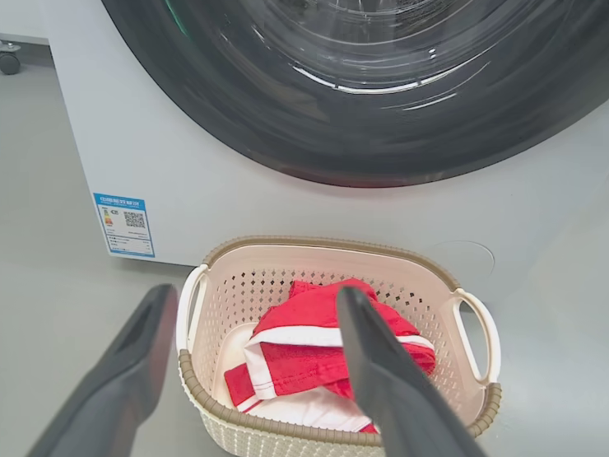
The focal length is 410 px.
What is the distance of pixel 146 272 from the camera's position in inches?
22.44

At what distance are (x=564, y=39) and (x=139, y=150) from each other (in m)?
0.403

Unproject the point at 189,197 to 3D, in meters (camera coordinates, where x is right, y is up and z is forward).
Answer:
(-0.138, 0.037, 0.478)

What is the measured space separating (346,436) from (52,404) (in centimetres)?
32.7

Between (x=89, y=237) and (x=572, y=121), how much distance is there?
61.9 centimetres

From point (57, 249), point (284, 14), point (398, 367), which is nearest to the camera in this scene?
point (398, 367)

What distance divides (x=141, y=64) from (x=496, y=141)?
318 mm

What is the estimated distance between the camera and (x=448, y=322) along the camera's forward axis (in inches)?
17.00

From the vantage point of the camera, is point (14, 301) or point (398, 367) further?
point (14, 301)

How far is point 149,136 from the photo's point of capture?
1.389 feet

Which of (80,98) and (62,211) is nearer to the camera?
(80,98)

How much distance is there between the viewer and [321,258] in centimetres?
47.5

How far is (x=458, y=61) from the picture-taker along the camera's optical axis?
14.55 inches

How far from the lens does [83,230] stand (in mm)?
611

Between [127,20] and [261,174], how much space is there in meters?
0.198

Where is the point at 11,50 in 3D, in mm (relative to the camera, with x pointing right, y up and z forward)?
(-771, 471, 976)

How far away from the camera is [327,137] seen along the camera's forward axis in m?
0.381

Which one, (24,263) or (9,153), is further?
(9,153)

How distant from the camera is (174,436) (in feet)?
1.332

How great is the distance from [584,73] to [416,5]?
5.69 inches

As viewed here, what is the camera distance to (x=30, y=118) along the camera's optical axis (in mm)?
835

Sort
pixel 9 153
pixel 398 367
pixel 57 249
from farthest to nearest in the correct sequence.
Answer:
pixel 9 153
pixel 57 249
pixel 398 367

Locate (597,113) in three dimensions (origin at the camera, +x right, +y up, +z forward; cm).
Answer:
(26.4, 10.4, 38.5)
